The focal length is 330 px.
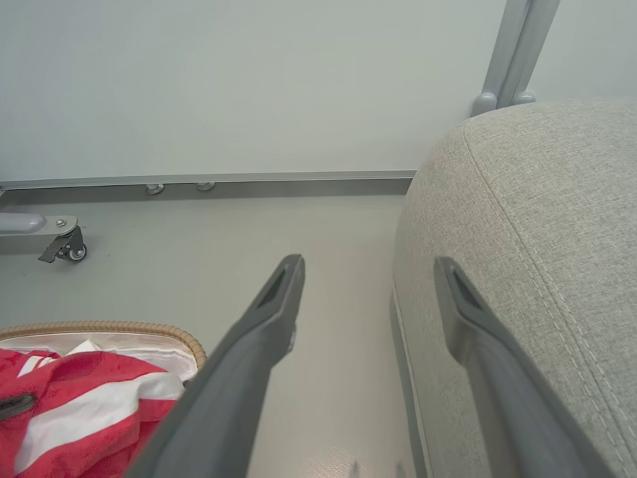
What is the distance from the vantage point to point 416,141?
60.4 cm

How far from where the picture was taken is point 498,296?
188 mm

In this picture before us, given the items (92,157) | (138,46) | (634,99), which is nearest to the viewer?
(634,99)

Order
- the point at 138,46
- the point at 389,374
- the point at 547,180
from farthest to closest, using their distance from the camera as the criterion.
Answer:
the point at 138,46, the point at 389,374, the point at 547,180

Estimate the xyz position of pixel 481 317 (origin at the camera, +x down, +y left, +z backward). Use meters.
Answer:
(0.020, -0.041, -0.078)

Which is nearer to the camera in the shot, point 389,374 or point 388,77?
point 389,374

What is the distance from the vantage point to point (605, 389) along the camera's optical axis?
0.13 metres

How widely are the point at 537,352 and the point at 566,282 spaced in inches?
1.65

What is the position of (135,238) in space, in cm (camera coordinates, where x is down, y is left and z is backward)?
(-0.2, 36.1, -68.4)

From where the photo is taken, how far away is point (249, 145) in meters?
0.62

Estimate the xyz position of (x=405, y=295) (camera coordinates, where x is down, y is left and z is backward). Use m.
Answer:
(0.061, -0.095, -0.344)

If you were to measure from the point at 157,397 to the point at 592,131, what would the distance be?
0.42 m

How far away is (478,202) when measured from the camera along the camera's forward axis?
0.23 meters

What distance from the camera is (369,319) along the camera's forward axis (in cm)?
51.6

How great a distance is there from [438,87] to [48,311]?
76.0 centimetres

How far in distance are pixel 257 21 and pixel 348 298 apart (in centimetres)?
44.4

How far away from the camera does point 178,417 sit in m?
0.06

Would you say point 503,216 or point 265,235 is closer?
point 503,216

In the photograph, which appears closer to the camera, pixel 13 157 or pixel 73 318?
pixel 73 318

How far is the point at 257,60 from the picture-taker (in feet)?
1.68

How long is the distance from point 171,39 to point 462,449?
610 mm

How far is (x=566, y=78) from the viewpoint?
1.635 feet

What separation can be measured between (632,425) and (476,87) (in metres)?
0.54
